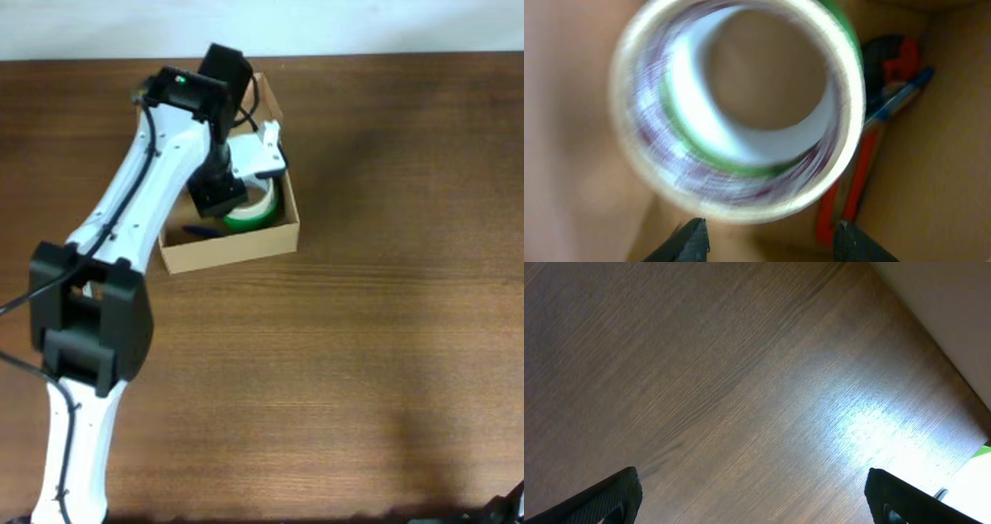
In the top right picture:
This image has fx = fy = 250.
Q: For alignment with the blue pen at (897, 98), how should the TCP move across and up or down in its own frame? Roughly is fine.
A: right by 72mm and up by 30mm
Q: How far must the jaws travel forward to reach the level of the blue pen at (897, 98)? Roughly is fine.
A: 70mm
